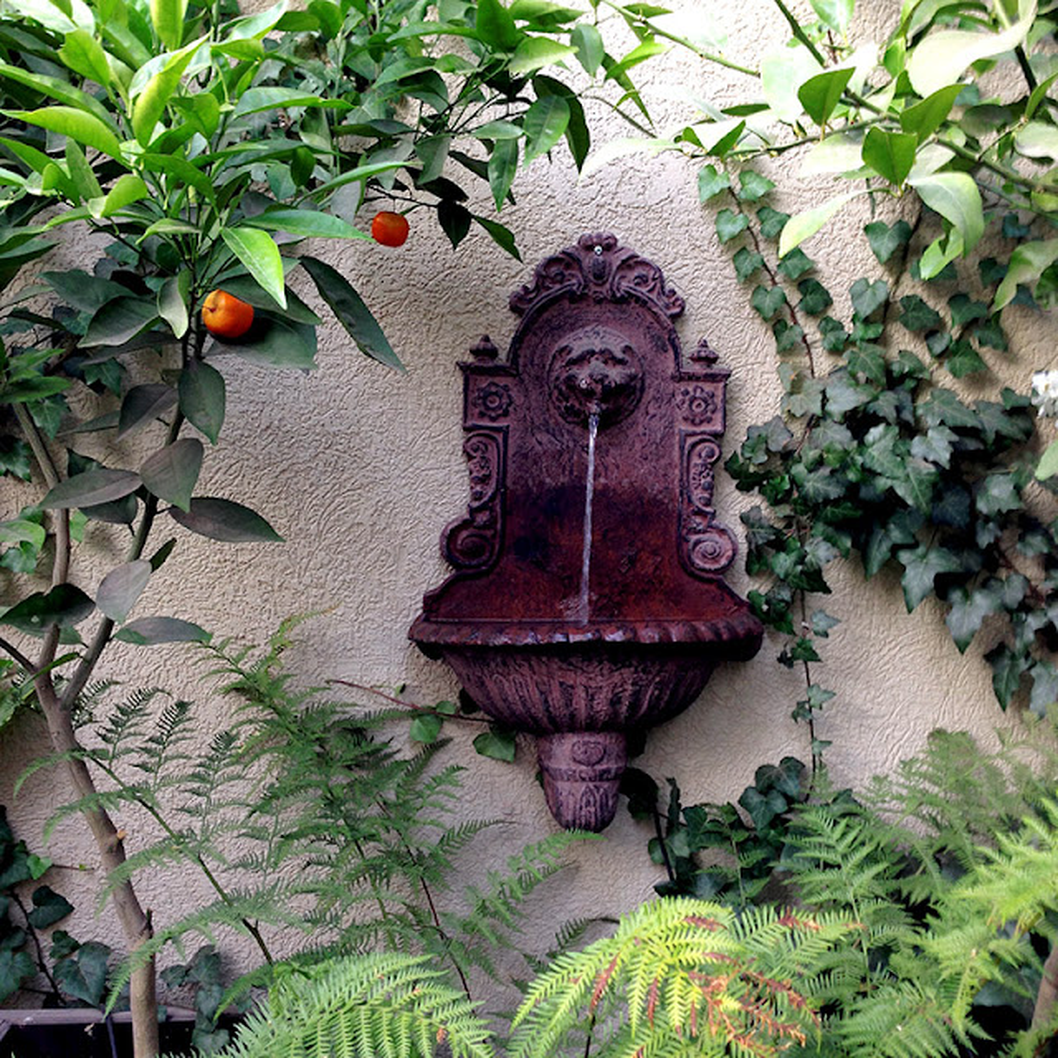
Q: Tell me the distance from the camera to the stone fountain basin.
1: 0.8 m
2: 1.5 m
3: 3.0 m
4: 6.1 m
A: 2
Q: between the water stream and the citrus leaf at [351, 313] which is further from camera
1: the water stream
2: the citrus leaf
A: 1
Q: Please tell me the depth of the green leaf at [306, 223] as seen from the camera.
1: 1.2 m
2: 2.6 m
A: 1
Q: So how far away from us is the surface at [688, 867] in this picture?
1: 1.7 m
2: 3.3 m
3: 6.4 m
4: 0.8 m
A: 1
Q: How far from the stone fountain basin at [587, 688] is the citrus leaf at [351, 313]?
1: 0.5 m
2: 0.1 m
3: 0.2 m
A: 1
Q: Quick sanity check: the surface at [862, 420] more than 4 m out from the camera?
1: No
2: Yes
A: 1
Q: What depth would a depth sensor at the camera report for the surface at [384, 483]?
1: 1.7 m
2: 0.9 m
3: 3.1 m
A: 1
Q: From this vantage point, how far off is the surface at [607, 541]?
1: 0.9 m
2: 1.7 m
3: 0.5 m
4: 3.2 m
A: 2
